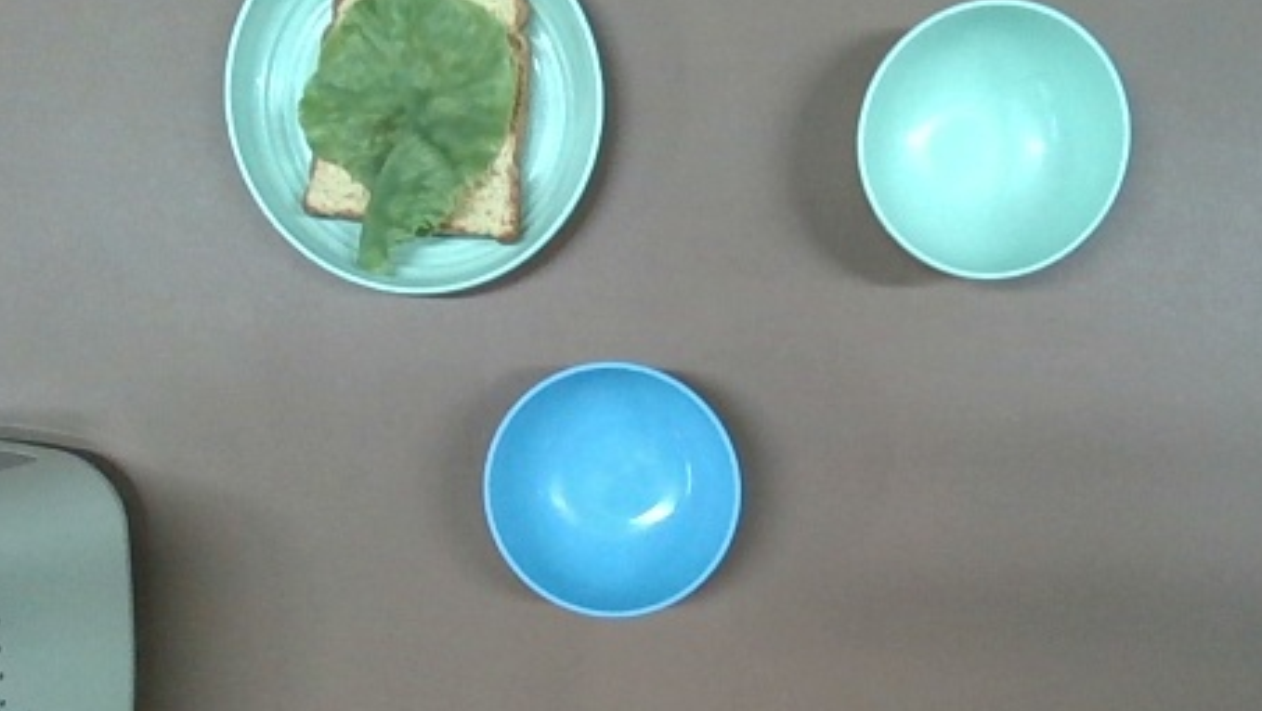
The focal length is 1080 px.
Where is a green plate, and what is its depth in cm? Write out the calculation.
Position in the image: (282, 23)
Endpoints: (227, 97), (603, 97)
Size in the image = 603 − 227 = 376 px
Physical size ≈ 19.9 cm
Distance = focal length × physical size ÷ size in the image = 1080 × 19.9 ÷ 376 = 57.2 cm
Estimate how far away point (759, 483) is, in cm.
62.2
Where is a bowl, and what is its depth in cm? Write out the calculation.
Position in the image: (993, 135)
Endpoints: (859, 138), (1129, 138)
Size in the image = 1129 − 859 = 270 px
Physical size ≈ 13.4 cm
Distance = focal length × physical size ÷ size in the image = 1080 × 13.4 ÷ 270 = 53.6 cm
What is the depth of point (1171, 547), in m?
0.620
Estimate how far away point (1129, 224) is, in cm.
59.2
